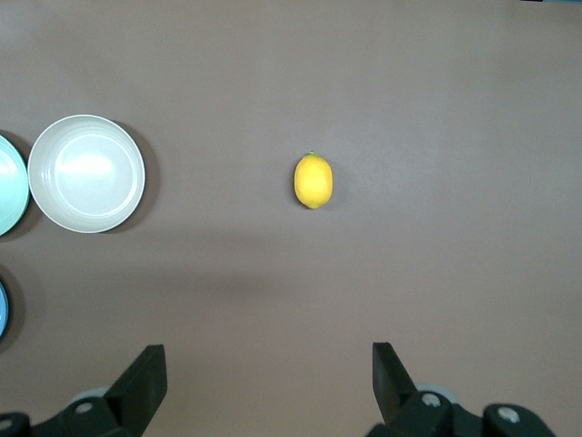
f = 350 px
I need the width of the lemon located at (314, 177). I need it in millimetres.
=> Roughly 59 millimetres
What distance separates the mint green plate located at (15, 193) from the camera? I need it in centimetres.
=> Roughly 59.7 centimetres
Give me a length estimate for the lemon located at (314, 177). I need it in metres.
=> Roughly 0.090 metres
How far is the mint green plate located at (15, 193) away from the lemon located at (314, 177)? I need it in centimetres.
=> Roughly 51.2 centimetres
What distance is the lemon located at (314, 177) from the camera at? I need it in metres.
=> Roughly 0.550 metres
